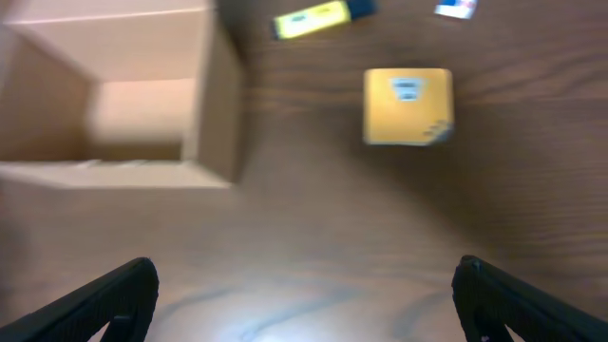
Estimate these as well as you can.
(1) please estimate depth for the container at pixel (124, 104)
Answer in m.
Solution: Approximately 0.355 metres.
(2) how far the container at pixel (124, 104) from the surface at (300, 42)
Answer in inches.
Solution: It comes to 8.5 inches.
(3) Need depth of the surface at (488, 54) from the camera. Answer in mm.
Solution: Maybe 321 millimetres.
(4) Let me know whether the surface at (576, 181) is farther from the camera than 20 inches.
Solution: no
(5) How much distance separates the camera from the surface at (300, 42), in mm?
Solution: Estimated at 351 millimetres.
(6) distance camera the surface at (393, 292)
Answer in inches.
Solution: Looks like 10.9 inches.
